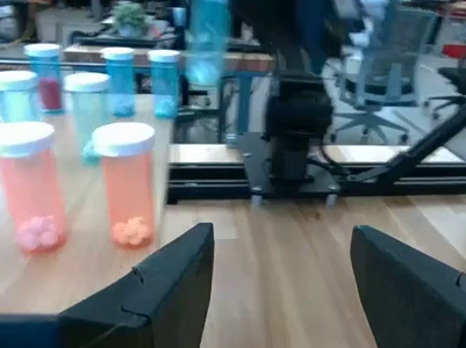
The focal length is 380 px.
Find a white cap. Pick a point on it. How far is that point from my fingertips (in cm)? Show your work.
Where the fingertips would meet: at (290, 242), depth ≈ 11.0 cm
White cap: at (122, 138), depth ≈ 16.8 cm
Forward = object depth − fingertip depth = 16.8 − 11.0 = 5.8 cm
Right of the fingertips ≈ -7.0 cm
Down from the fingertips ≈ -3.6 cm
Total distance = √(forward² + right² + down²) = √(5.8² + (-7.0)² + (-3.6)²) = 9.8 cm
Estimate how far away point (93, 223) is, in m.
0.211
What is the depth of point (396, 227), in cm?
48.9
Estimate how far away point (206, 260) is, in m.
0.090
